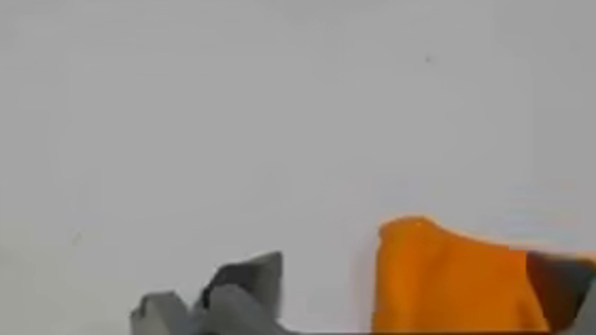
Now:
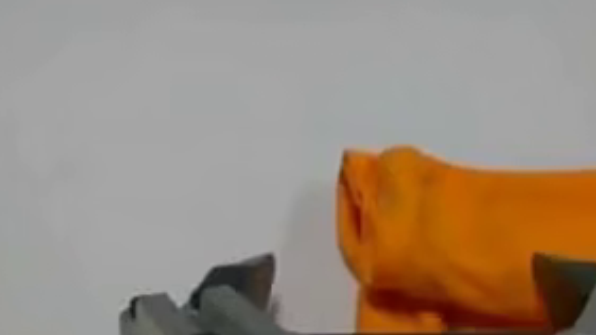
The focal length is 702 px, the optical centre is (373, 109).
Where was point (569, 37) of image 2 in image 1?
out of view
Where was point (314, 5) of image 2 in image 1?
[318, 173]
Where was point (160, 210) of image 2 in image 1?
out of view
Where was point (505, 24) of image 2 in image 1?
out of view
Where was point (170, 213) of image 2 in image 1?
out of view
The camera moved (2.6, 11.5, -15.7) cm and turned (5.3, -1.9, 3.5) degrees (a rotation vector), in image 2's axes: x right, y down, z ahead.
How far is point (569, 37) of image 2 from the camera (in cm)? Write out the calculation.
In image 1: out of view, so can't triangulate
Depth ≈ 42.0 cm
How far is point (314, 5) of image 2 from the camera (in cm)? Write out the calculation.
In image 1: (318, 173)
Lens distortion: small
Without the rotation = (318, 173) rotated by (-5.3, 1.9, -3.5) degrees = (347, 242)
Parallax in y = 242 - 5 = 237 px
Pixels from centre = 242 - 109 = 133 px
Depth = (focal length × move down - pixels from centre × move ahead) / parallax = (702 × 11.5 - 133 × (-15.7)) / 237 = (8073 - (-2088.1)) / 237 = 10161.1 / 237 = 42.9 cm
